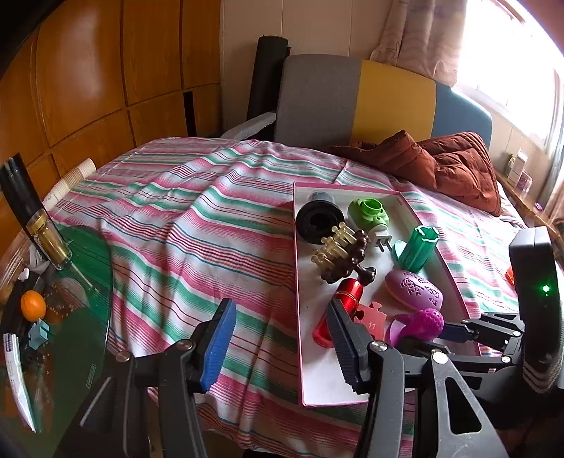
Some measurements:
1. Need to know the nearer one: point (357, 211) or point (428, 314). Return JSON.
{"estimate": "point (428, 314)"}
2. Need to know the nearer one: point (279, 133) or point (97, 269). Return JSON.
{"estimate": "point (97, 269)"}
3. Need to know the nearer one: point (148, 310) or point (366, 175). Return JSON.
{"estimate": "point (148, 310)"}
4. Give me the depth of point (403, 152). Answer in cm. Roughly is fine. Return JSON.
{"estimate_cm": 39}
